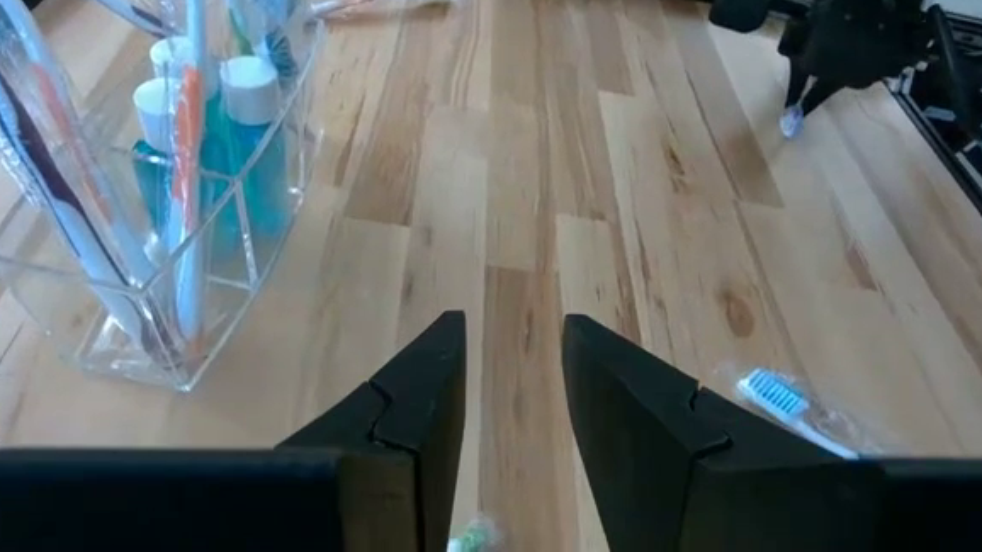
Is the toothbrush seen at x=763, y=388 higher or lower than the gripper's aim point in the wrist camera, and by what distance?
Aligning the fingers with the toothbrush seen at x=763, y=388, as seen in the wrist camera, takes a vertical move of 10.6 cm down.

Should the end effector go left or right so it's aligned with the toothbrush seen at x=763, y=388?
Measured against the claw, the toothbrush seen at x=763, y=388 lies right.

